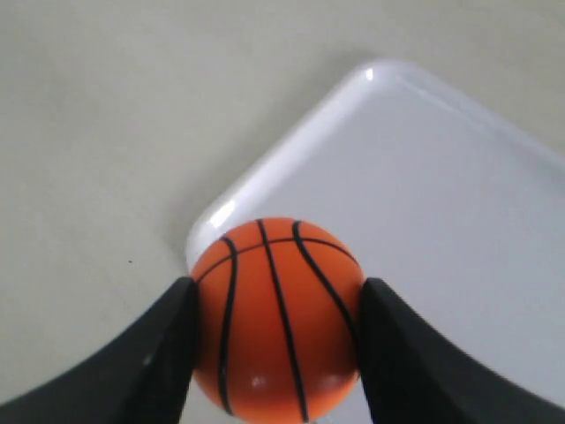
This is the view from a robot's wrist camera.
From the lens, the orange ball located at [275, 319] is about 4 in away.
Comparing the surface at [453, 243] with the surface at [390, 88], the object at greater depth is the surface at [390, 88].
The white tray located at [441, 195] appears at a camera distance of 10 in.
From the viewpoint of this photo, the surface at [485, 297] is 9 in away.
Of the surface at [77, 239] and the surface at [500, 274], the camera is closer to the surface at [500, 274].
